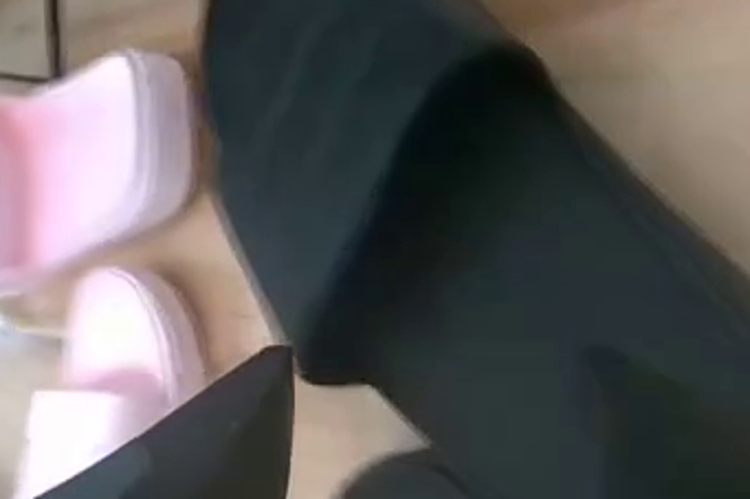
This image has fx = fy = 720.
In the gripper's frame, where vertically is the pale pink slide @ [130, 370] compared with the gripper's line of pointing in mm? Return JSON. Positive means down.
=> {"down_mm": 104}
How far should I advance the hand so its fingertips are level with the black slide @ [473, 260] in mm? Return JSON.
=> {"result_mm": 79}
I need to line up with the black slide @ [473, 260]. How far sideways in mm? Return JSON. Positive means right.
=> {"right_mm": 15}
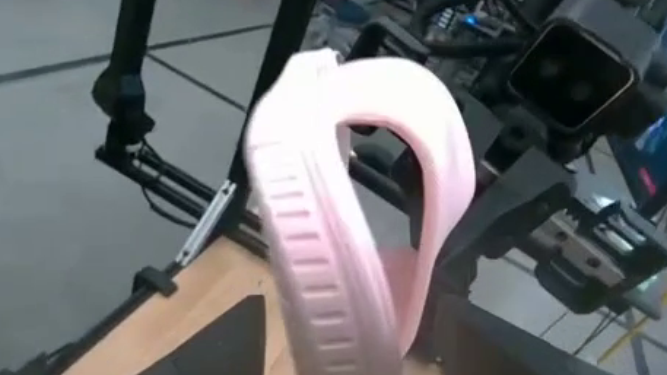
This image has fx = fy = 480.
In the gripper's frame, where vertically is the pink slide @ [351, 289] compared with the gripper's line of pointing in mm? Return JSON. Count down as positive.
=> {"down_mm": -10}
